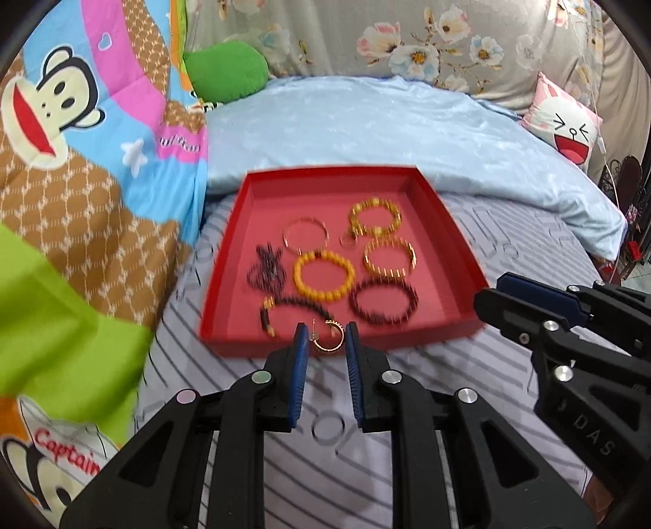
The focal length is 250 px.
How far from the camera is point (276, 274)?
0.839ft

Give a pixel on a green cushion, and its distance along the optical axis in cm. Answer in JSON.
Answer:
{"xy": [228, 71], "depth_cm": 62.2}

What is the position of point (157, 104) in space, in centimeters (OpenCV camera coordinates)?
(-31.3, -30.0, 31.7)

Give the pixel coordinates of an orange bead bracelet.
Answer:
[324, 276]

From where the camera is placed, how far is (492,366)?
0.598ft

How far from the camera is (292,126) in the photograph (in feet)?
1.48

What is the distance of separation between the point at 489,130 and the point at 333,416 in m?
0.81

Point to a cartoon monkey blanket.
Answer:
(81, 170)

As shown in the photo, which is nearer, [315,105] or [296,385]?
[296,385]

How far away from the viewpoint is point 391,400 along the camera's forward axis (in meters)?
0.07

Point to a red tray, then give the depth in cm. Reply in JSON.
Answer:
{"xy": [456, 244], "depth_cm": 23.7}

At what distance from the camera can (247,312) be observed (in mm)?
230

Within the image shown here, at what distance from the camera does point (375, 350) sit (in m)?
0.10

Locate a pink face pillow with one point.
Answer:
[566,122]

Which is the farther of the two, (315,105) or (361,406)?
(315,105)

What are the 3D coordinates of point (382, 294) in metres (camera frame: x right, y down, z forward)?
(0.056, 0.029, 0.240)

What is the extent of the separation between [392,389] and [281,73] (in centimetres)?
112.5

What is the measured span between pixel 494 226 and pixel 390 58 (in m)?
0.90

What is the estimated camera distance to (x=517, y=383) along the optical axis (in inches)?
6.56

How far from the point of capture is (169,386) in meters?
0.18

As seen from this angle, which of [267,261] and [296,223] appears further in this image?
[296,223]

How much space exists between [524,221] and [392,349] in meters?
0.34

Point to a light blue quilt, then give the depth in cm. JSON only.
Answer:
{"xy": [386, 134], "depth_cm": 42.7}
